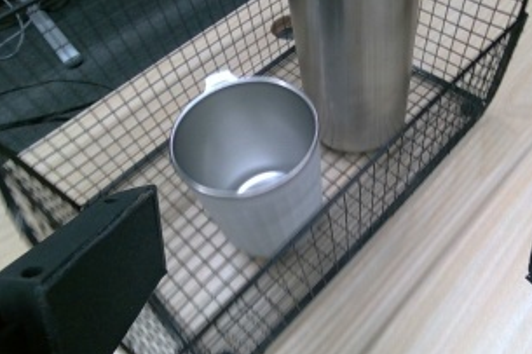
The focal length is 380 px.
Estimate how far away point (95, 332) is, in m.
0.07
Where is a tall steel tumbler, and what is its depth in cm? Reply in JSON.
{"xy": [354, 6], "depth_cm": 21.6}
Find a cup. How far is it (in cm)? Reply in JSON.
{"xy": [243, 147], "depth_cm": 29.4}
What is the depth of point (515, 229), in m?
0.28
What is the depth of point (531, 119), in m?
0.34
